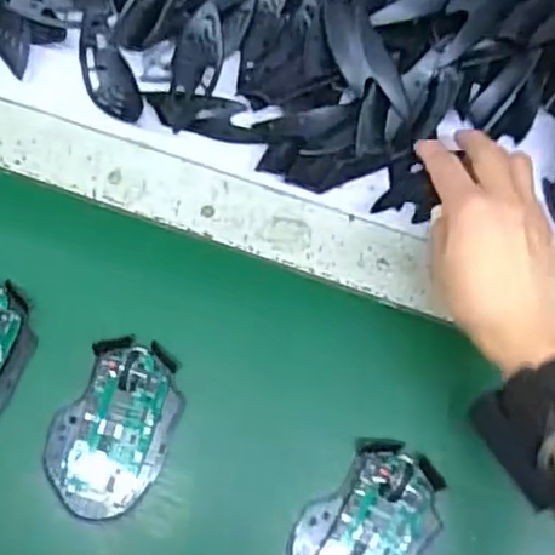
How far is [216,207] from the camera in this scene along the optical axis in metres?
0.531

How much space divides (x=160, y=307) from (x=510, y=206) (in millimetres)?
464

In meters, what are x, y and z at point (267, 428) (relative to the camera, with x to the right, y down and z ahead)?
(-0.012, 0.164, 0.821)

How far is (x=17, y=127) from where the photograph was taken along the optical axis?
53.8 centimetres

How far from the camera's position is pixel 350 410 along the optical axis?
2.651 feet

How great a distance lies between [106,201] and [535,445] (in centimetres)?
31.9

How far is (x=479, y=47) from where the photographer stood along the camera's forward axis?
1.779ft

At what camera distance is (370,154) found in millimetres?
525

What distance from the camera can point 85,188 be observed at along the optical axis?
0.530 meters

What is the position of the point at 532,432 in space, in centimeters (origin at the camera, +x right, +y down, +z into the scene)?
(12.9, 7.9, 39.3)

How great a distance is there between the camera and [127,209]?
0.529 metres

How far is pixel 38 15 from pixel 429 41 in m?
0.283

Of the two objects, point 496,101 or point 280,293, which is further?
point 280,293

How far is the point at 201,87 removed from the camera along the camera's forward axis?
1.794 ft

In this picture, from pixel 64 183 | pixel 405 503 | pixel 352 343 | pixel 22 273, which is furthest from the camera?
pixel 352 343

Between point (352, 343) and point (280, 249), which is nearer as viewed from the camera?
point (280, 249)

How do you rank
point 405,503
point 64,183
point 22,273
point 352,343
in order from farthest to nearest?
1. point 352,343
2. point 22,273
3. point 64,183
4. point 405,503

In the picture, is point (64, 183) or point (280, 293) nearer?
point (64, 183)

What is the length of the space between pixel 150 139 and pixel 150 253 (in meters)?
0.280

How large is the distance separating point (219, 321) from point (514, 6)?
439 millimetres

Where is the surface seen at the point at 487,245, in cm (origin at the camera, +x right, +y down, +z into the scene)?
(11.7, -1.8, 43.0)

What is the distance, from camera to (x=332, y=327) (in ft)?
2.689

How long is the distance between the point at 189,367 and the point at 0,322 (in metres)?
0.348
